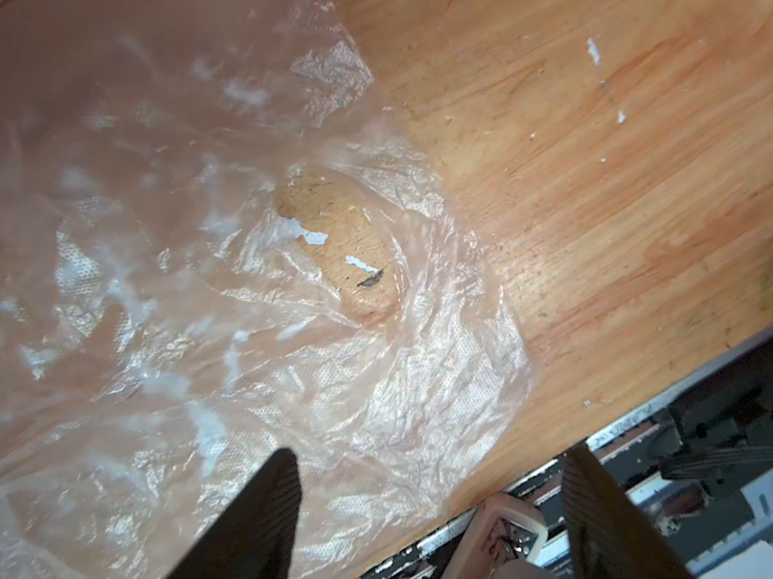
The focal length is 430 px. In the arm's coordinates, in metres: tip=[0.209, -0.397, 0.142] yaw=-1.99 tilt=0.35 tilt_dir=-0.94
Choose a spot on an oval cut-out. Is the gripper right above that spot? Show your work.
Oval cut-out: at (337, 248)
Going straight down, the gripper lands at: (382, 291)
Gap right in the picture: about -0.022 m
Gap up in the picture: about 0.022 m
Picture right, in the arm's axes = (cos(yaw), sin(yaw)) = (cos(-1.99), sin(-1.99)) = (-0.407, -0.913)
Picture up, in the arm's axes = (-sin(yaw), cos(yaw)) = (0.913, -0.407)
Move = gap right * picture right + gap up * picture up = -0.022 * (-0.407, -0.913) + 0.022 * (0.913, -0.407) = (0.029, 0.011) m
Goal = tip + move = (0.209, -0.397) + (0.029, 0.011) = (0.238, -0.386) m
Distance to move = sqrt(0.029^2 + 0.011^2) = 0.031 m
Lined up (within 0.02 m)? 0.031 >= 0.02, so no
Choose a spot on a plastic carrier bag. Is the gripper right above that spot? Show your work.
Plastic carrier bag: at (106, 255)
Going straight down, the gripper lands at: (382, 291)
Gap right in the picture: about -0.123 m
Gap up in the picture: about 0.023 m
Picture right, in the arm's axes = (cos(yaw), sin(yaw)) = (cos(-1.99), sin(-1.99)) = (-0.407, -0.913)
Picture up, in the arm's axes = (-sin(yaw), cos(yaw)) = (0.913, -0.407)
Move = gap right * picture right + gap up * picture up = -0.123 * (-0.407, -0.913) + 0.023 * (0.913, -0.407) = (0.071, 0.103) m
Goal = tip + move = (0.209, -0.397) + (0.071, 0.103) = (0.280, -0.294) m
Distance to move = sqrt(0.071^2 + 0.103^2) = 0.125 m
Lined up (within 0.02 m)? 0.125 >= 0.02, so no
